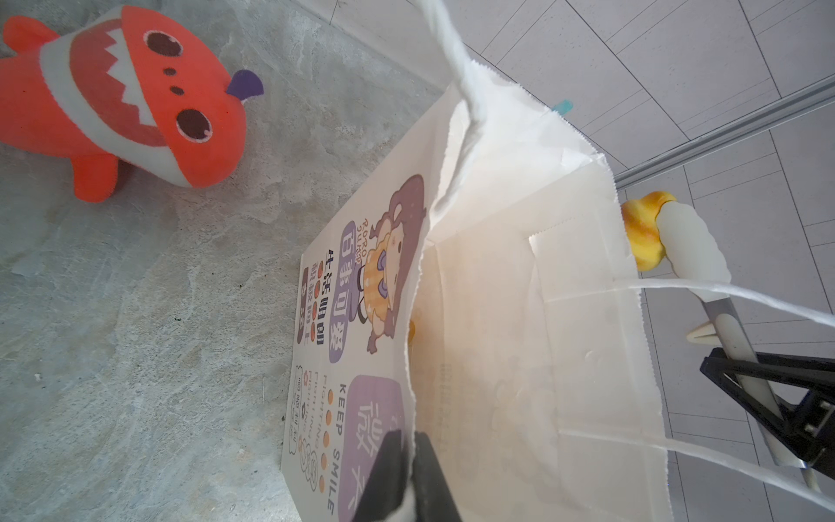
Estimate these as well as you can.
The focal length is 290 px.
### Give a pixel on the shark, and its distance along the optical axis in metres.
(126, 99), 0.207 m

